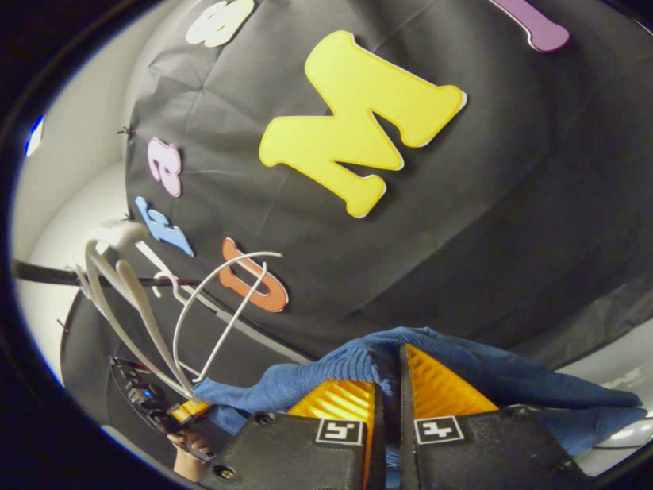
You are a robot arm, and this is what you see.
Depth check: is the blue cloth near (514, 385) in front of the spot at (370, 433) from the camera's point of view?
nope

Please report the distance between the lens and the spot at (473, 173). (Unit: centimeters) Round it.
about 38 centimeters

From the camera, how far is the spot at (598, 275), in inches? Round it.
about 15 inches

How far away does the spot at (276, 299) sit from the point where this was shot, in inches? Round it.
about 33 inches

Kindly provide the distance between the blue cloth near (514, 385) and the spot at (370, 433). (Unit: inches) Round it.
about 4 inches

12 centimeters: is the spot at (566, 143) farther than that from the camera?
yep

